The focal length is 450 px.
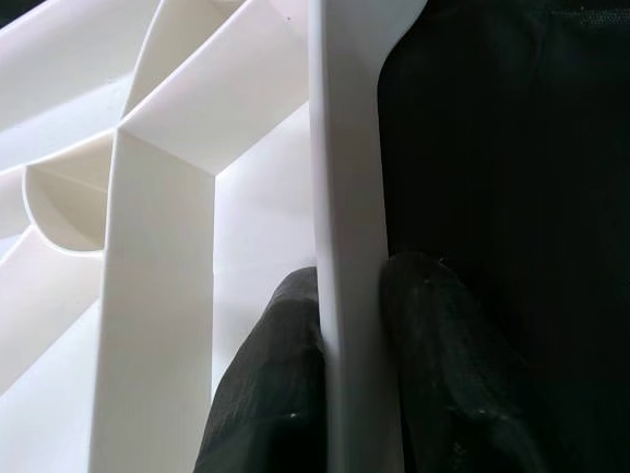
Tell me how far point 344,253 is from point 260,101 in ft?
0.23

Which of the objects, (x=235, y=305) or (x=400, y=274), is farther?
(x=235, y=305)

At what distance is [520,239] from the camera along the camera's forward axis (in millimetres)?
95

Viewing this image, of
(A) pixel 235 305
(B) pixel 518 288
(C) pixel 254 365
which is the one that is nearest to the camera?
(C) pixel 254 365

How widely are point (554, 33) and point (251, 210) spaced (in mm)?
92

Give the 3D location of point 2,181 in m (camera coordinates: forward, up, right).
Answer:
(0.153, 0.019, -0.108)

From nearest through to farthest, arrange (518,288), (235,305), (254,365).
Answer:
(254,365), (518,288), (235,305)

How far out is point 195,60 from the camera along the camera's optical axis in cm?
11.0

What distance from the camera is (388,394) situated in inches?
3.12

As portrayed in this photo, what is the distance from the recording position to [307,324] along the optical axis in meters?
0.07

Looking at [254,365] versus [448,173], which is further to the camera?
[448,173]

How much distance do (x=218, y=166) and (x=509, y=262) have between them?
0.10 metres

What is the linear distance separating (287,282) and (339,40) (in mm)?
50

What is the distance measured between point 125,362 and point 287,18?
0.09 meters

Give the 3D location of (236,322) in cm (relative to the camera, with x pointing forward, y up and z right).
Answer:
(12.8, -2.5, -2.3)

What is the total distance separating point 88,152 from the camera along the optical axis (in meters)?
0.14

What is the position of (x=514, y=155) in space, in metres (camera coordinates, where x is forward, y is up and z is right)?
(0.101, 0.019, 0.046)

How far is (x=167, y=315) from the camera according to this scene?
0.392 ft

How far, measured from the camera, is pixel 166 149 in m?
0.14

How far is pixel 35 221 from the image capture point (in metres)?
0.13

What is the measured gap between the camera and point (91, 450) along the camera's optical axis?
0.307 feet

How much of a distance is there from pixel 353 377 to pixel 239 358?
18 millimetres

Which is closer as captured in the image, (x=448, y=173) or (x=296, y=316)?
(x=296, y=316)
